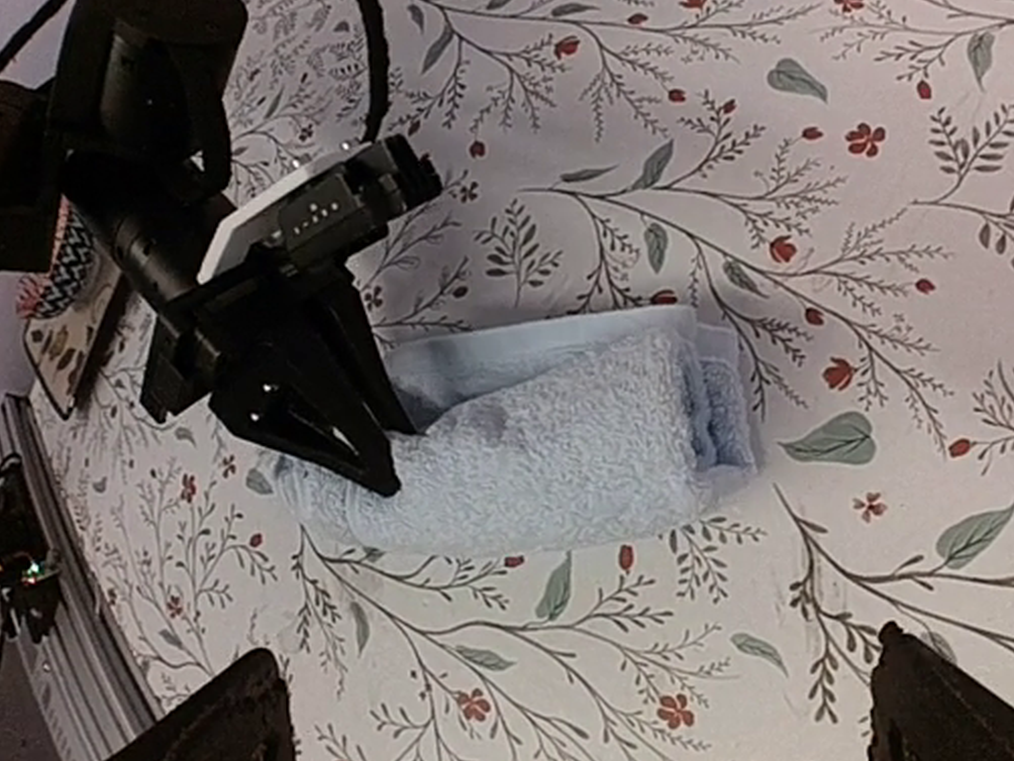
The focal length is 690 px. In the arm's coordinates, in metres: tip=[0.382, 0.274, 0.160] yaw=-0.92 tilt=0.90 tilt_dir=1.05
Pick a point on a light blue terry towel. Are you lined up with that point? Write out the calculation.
Light blue terry towel: at (576, 432)
Where the gripper would land, going straight down: (776, 623)
Offset right in the picture ≈ -0.051 m
Offset up in the picture ≈ 0.067 m
Picture right, in the arm's axes = (cos(yaw), sin(yaw)) = (cos(-0.92), sin(-0.92)) = (0.606, -0.796)
Picture up, in the arm's axes = (-sin(yaw), cos(yaw)) = (0.796, 0.606)
Move = offset right × picture right + offset up × picture up = -0.051 × (0.606, -0.796) + 0.067 × (0.796, 0.606) = (0.022, 0.081) m
Target = tip + move = (0.382, 0.274) + (0.022, 0.081) = (0.404, 0.355) m
Distance to move = √(0.022² + 0.081²) = 0.084 m
Lined up (within 0.02 m)? 0.084 ≥ 0.02, so no
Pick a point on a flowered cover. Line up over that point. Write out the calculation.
Flowered cover: at (881, 112)
Where the gripper would land, going straight down: (776, 623)
Offset right in the picture ≈ 0.072 m
Offset up in the picture ≈ 0.195 m
Picture right, in the arm's axes = (cos(yaw), sin(yaw)) = (cos(-0.92), sin(-0.92)) = (0.606, -0.796)
Picture up, in the arm's axes = (-sin(yaw), cos(yaw)) = (0.796, 0.606)
Move = offset right × picture right + offset up × picture up = 0.072 × (0.606, -0.796) + 0.195 × (0.796, 0.606) = (0.199, 0.061) m
Target = tip + move = (0.382, 0.274) + (0.199, 0.061) = (0.581, 0.335) m
Distance to move = √(0.199² + 0.061²) = 0.208 m
Lined up to begin with (within 0.02 m)? 0.208 ≥ 0.02, so no
